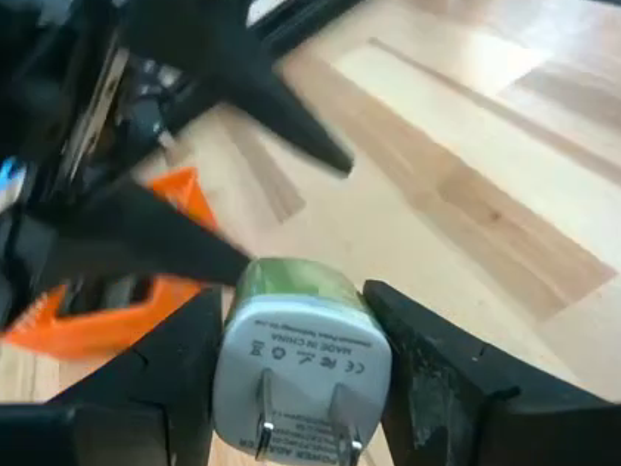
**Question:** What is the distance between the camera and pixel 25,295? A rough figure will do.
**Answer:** about 0.15 m

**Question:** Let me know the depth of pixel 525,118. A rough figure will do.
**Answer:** about 0.30 m

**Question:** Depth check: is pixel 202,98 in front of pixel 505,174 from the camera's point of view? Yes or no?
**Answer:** no

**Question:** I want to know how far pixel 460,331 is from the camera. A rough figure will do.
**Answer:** about 0.08 m

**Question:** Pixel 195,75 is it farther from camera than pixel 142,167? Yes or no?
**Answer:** no

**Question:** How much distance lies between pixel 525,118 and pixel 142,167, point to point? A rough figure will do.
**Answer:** about 0.35 m

